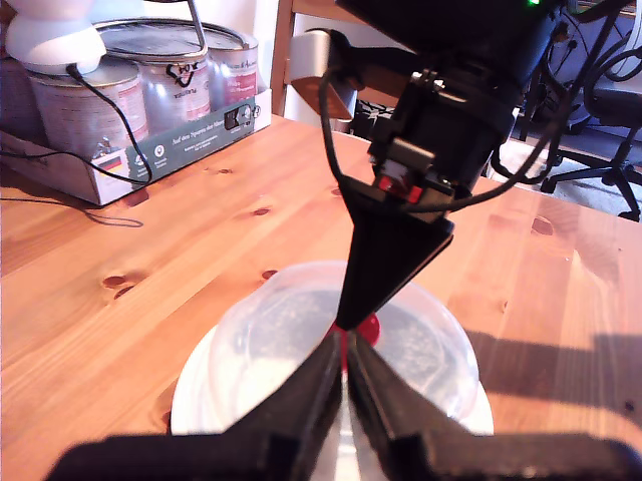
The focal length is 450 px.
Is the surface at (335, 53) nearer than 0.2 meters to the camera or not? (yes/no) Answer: no
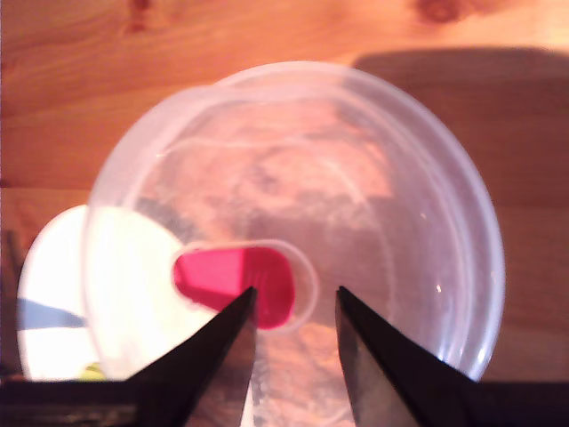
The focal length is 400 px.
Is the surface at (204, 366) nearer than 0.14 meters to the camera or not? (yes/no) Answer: yes
